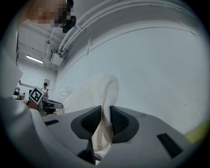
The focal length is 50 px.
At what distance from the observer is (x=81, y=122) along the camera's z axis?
1.88 inches

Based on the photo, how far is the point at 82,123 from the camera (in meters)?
0.051

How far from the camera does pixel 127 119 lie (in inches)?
2.14
